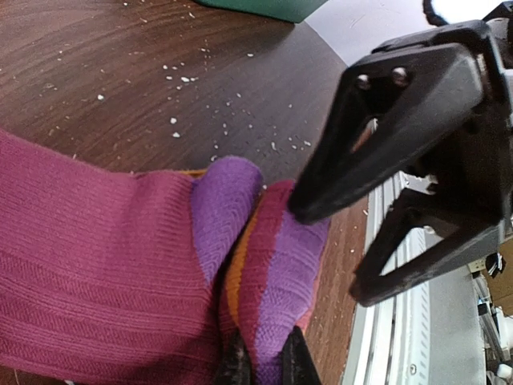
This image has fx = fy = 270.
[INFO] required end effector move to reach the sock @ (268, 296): 0.0 centimeters to the right; 2.5 centimeters up; 0.2 centimeters back
